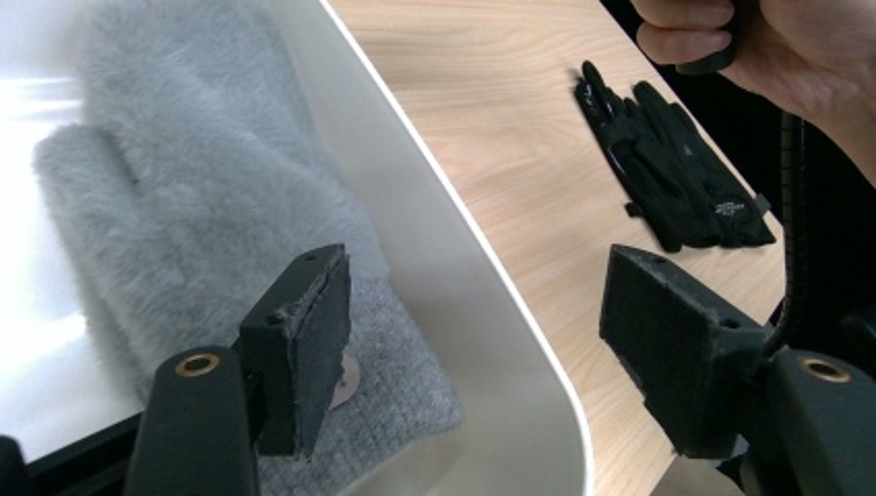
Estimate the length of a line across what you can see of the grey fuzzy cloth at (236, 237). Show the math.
Real span: about 11.8 cm
Opposite edges: (85, 313), (342, 186)
Span in the image = sqrt((342 - 85)^2 + (313 - 186)^2) = 287 px
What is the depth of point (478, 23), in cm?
42.8
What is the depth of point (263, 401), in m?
0.068
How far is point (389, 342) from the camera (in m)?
0.159
